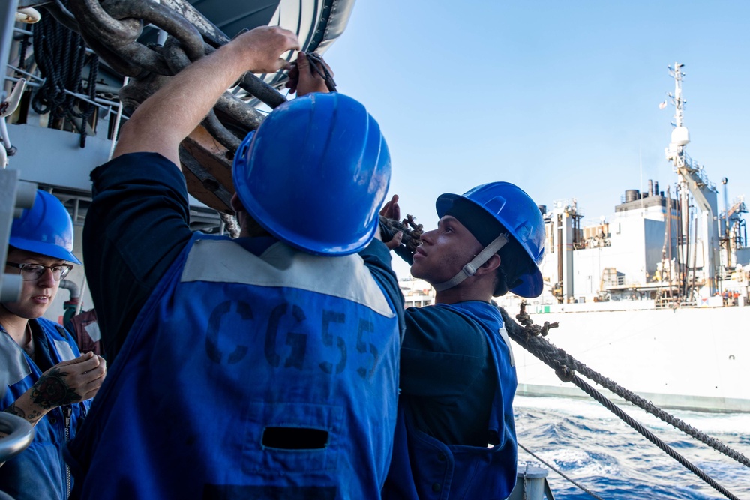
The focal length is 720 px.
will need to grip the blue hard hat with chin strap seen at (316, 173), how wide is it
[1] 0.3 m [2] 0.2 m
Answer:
2
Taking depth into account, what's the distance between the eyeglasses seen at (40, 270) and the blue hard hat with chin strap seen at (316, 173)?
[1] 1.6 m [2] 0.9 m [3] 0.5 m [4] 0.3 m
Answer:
2
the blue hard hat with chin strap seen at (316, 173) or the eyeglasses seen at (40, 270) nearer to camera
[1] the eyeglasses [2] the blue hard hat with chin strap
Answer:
2
